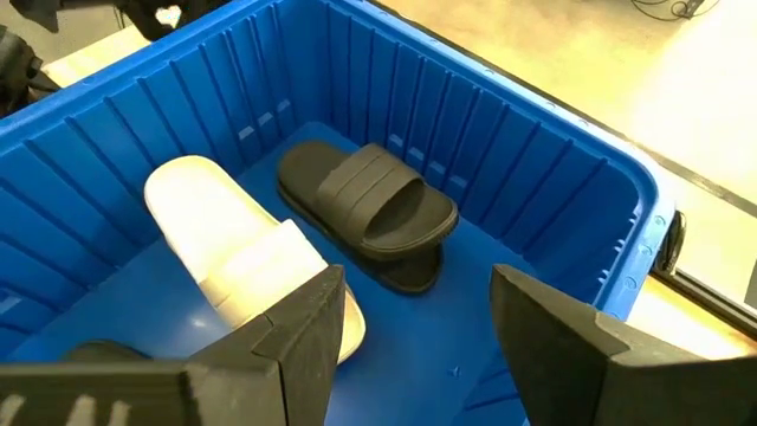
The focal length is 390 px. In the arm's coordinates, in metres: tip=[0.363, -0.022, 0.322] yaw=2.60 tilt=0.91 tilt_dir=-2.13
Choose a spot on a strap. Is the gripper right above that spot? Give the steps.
Strap: pixel (371, 175)
Going straight down, the gripper lands at: (388, 397)
Error right in the picture ≈ -0.020 m
Error up in the picture ≈ 0.177 m
Picture right, in the arm's axes = (cos(yaw), sin(yaw)) = (cos(2.60), sin(2.60)) = (-0.857, 0.516)
Picture up, in the arm's axes = (-sin(yaw), cos(yaw)) = (-0.516, -0.857)
Move = error right * picture right + error up * picture up = -0.020 * (-0.857, 0.516) + 0.177 * (-0.516, -0.857) = (-0.074, -0.162) m
Target = tip + move = (0.363, -0.022) + (-0.074, -0.162) = (0.289, -0.184) m
Distance to move = sqrt((-0.074)^2 + (-0.162)^2) = 0.178 m
Lined up (within 0.02 m)? 0.178 >= 0.02, so no
